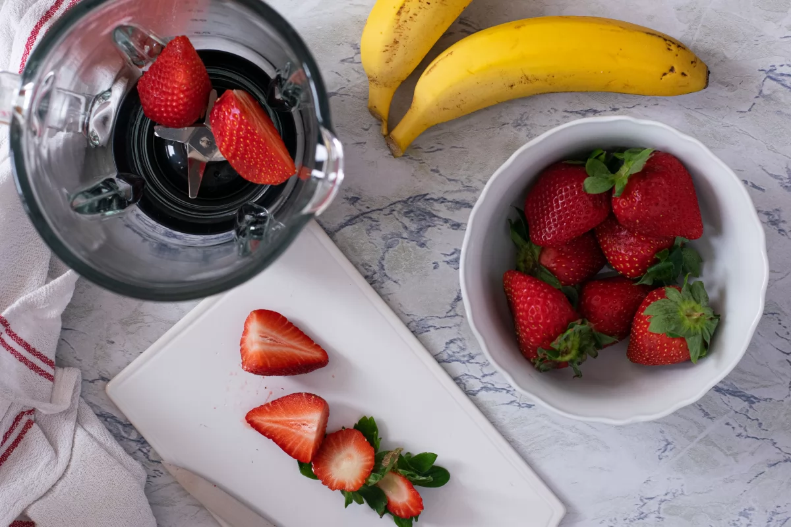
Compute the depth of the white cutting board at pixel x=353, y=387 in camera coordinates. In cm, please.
Seen from the camera, the white cutting board at pixel x=353, y=387 lies at a depth of 58.2 cm.

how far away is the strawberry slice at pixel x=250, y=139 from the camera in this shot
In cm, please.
The distance from the camera to the strawberry slice at pixel x=250, y=139 is 47.6 cm.

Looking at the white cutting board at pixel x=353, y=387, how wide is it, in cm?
The true width of the white cutting board at pixel x=353, y=387 is 16.4 cm.

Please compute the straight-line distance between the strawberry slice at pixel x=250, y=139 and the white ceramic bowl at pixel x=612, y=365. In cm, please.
Measured in 3D, the distance from the strawberry slice at pixel x=250, y=139 to the white ceramic bowl at pixel x=612, y=365 is 24.3 cm.

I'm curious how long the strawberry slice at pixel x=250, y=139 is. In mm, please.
The length of the strawberry slice at pixel x=250, y=139 is about 55 mm.

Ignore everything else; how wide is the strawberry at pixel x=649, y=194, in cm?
The strawberry at pixel x=649, y=194 is approximately 4.4 cm in width.

